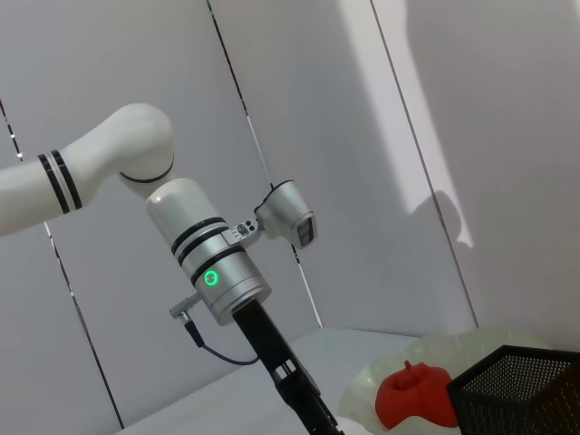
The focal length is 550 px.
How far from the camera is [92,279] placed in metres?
0.934

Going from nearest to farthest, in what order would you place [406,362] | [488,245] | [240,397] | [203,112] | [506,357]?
[506,357] < [406,362] < [488,245] < [240,397] < [203,112]

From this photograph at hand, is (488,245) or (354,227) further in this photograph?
(354,227)

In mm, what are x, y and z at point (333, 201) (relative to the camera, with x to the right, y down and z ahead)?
(63, -29, 931)

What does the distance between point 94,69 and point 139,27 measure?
113 mm

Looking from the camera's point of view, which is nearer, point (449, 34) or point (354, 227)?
point (449, 34)

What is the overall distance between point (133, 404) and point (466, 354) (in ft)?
1.926

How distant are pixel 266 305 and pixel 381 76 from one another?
1.681ft

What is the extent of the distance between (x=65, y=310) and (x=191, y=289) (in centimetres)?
21.1

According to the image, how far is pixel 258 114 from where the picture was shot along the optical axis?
1036 mm

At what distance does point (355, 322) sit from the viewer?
0.995 meters

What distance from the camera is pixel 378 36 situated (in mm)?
728

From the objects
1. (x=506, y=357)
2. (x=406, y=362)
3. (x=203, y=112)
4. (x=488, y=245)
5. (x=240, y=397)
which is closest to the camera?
(x=506, y=357)

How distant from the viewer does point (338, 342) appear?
968mm

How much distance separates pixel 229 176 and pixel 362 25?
0.411 m

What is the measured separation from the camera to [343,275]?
0.980m

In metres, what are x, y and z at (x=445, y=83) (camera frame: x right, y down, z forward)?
(0.180, -0.162, 0.664)

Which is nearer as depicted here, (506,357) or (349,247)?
(506,357)

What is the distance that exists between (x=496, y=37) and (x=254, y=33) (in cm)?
48.8

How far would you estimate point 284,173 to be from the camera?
3.381ft

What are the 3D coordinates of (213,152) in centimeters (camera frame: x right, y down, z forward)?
(-15.6, -12.5, 103.4)

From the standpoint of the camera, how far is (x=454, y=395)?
1.325 feet

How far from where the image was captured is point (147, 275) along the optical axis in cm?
97.4
